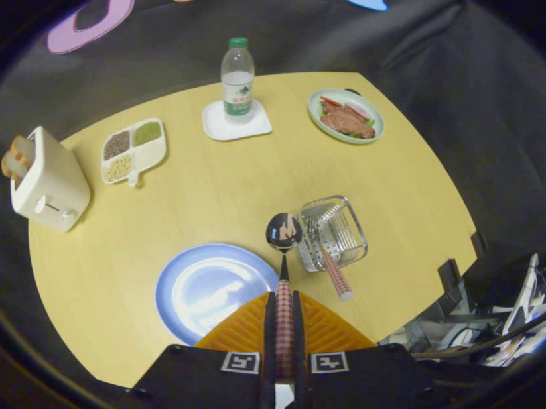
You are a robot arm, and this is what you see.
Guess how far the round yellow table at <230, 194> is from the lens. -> I'd estimate 38.3 centimetres.
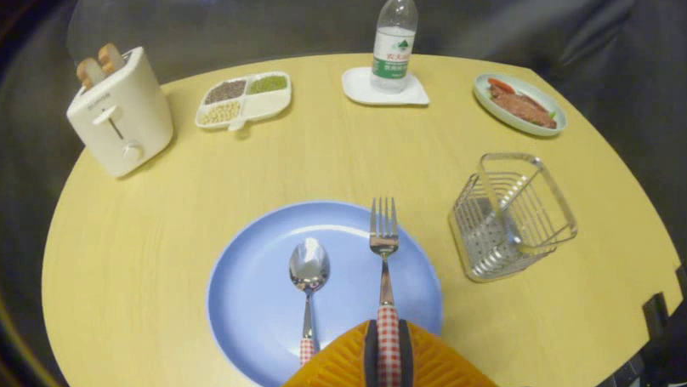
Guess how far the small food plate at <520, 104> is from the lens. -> I'd estimate 41.4 centimetres.
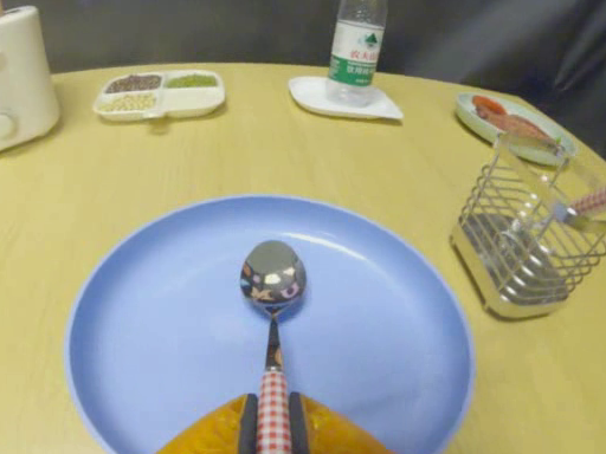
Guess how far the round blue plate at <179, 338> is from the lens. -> I'd estimate 18.8 centimetres.
